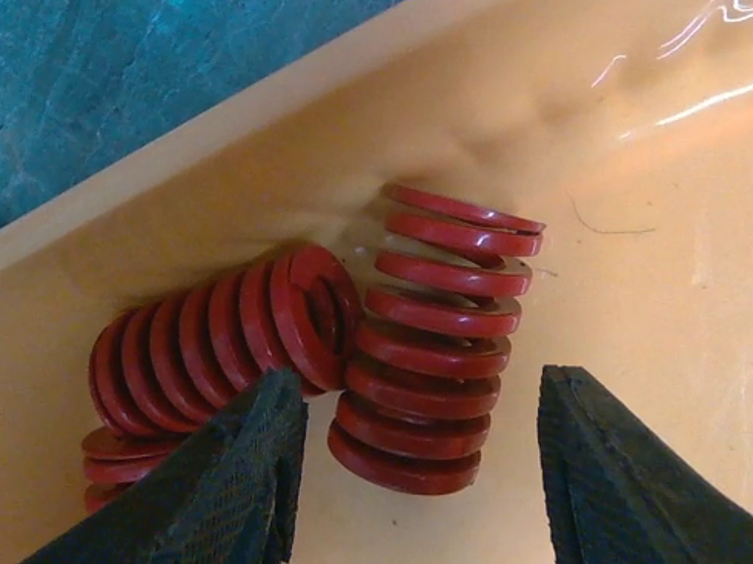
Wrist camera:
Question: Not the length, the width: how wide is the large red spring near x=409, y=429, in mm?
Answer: Approximately 28 mm.

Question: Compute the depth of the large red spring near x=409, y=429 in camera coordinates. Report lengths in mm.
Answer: Approximately 104 mm.

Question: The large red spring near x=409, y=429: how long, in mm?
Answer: Approximately 52 mm.

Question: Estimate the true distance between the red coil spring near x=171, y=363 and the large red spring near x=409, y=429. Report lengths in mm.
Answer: Approximately 52 mm.

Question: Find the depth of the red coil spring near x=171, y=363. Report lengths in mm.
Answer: Approximately 122 mm.

